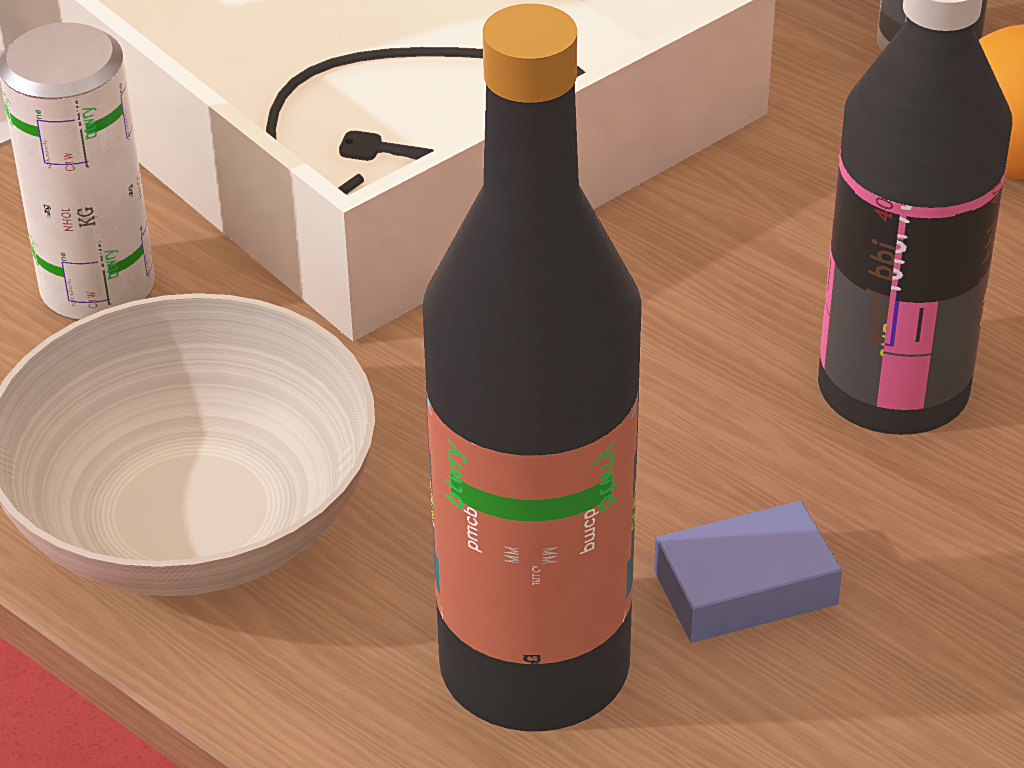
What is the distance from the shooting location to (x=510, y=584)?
912 millimetres

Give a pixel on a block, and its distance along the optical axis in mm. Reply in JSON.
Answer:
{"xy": [747, 571], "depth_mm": 999}

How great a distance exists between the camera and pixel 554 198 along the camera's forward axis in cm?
81.9

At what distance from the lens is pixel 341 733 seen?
968 mm

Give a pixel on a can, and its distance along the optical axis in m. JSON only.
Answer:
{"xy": [78, 167], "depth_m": 1.079}

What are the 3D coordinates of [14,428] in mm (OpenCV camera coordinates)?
(-206, 18, 1039)

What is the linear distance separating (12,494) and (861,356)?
359 millimetres

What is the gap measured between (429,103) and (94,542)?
328 mm

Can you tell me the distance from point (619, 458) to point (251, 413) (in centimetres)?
24.5

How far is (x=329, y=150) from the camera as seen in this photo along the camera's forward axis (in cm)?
122.8

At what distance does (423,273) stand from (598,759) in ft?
0.900

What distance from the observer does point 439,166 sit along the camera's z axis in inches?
43.50

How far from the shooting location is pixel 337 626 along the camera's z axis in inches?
39.70

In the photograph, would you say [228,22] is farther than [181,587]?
Yes

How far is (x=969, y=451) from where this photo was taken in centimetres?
107.7

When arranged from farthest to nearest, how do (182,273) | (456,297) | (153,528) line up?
(182,273) > (153,528) > (456,297)

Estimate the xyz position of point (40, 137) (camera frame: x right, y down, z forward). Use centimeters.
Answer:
(-20.1, -10.5, 106.9)

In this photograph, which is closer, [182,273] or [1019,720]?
[1019,720]

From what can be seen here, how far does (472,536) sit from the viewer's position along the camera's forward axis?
0.903 metres
